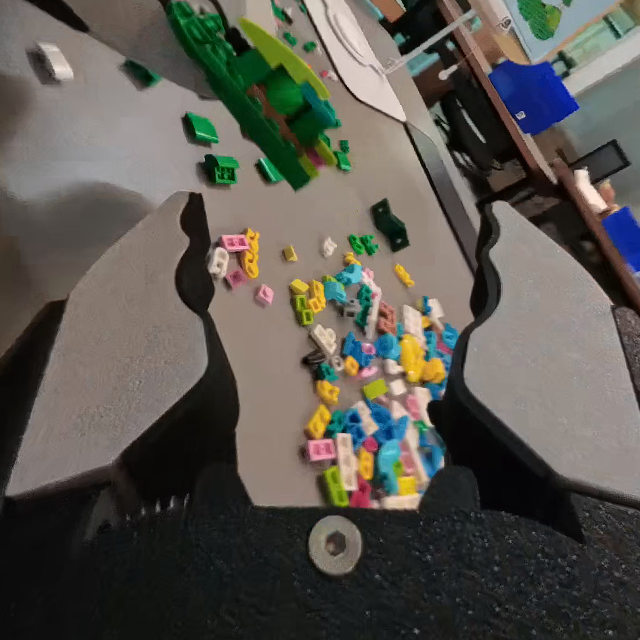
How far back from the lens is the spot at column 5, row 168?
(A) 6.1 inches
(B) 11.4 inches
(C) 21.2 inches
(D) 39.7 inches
(A) 6.1 inches
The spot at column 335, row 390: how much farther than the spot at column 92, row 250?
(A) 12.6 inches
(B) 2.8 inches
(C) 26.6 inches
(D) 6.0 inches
(B) 2.8 inches
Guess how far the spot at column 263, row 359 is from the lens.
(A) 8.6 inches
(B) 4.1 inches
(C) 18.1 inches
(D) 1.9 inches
(A) 8.6 inches
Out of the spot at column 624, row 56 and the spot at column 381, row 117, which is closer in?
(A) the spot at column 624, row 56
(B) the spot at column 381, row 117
(B) the spot at column 381, row 117
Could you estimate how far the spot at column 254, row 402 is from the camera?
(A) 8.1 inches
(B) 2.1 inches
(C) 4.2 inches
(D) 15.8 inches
(A) 8.1 inches
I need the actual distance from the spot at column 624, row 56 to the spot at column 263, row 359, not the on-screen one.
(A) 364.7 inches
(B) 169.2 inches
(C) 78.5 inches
(B) 169.2 inches
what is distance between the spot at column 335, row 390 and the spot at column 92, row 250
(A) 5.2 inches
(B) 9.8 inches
(A) 5.2 inches
